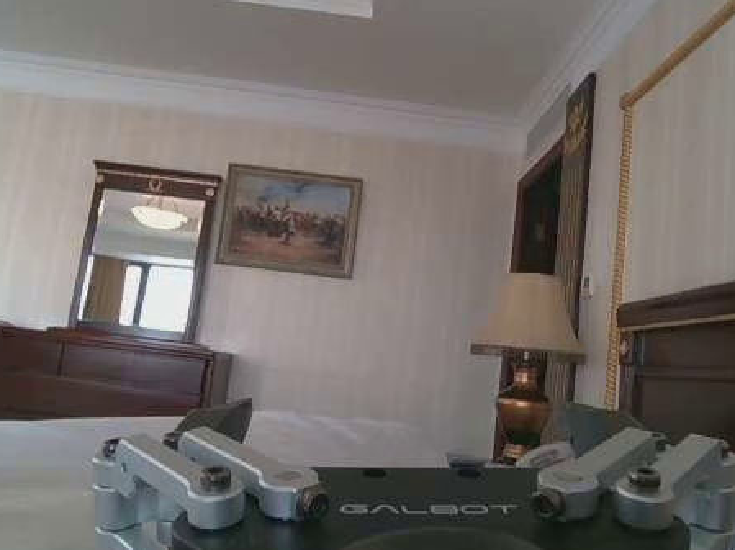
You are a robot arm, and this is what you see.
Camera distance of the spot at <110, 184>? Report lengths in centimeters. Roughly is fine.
approximately 364 centimeters
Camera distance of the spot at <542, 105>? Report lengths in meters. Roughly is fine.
approximately 3.42 meters
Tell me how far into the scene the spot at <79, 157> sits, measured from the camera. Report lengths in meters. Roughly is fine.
approximately 3.69 meters
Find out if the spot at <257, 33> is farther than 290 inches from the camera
nope
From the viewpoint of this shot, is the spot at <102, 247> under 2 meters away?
nope
